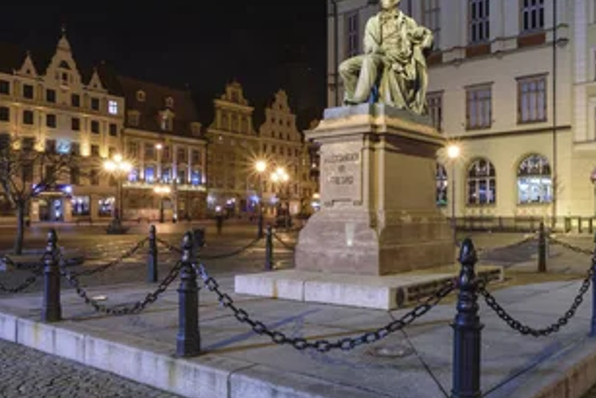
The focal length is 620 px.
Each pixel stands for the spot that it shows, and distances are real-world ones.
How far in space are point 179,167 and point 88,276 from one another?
55639mm

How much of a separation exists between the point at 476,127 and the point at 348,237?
32.8 metres

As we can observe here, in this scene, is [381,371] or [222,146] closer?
[381,371]

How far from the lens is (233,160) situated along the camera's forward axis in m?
76.0

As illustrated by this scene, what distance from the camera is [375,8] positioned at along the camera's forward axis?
44706 millimetres

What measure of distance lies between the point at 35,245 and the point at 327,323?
72.4ft

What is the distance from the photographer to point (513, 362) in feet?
17.6

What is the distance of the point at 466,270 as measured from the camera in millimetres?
4141

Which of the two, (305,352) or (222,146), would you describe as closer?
(305,352)

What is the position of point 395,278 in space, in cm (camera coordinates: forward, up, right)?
(856, -108, 135)

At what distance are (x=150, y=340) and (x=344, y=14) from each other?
44.3 meters

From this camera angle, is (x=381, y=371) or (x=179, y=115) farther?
(x=179, y=115)

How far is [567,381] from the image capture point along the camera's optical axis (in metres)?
4.90

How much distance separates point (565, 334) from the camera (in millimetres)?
6370

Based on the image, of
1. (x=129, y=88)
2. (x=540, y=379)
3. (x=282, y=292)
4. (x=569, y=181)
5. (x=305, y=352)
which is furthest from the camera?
(x=129, y=88)

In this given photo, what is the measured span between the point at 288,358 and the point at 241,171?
235 ft

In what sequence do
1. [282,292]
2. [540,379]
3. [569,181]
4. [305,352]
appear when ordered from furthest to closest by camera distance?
[569,181] → [282,292] → [305,352] → [540,379]

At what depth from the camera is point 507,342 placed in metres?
6.09

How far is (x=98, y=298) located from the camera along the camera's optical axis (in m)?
10.2

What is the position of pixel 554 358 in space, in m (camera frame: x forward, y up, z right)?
(5.41, -1.43, 2.28)

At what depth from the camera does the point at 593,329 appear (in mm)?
6357

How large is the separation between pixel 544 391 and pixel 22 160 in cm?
2229

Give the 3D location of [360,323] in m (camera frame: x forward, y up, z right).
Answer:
(7.12, -1.38, 0.72)
